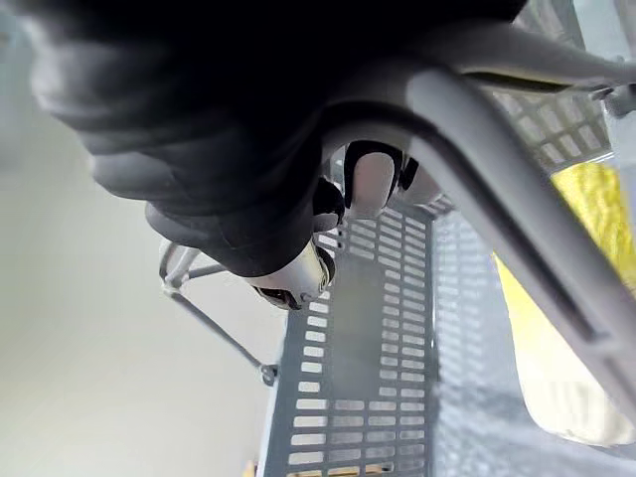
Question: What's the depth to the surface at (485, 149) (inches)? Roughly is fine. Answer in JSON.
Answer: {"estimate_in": 2}

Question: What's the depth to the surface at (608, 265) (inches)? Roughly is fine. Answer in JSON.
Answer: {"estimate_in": 2}

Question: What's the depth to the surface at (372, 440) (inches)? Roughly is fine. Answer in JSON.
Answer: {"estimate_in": 11}

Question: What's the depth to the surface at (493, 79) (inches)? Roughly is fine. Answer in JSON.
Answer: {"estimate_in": 3}

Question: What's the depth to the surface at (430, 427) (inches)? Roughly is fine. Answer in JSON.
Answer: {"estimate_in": 12}

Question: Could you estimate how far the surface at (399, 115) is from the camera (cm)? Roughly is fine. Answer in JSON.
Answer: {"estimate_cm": 6}

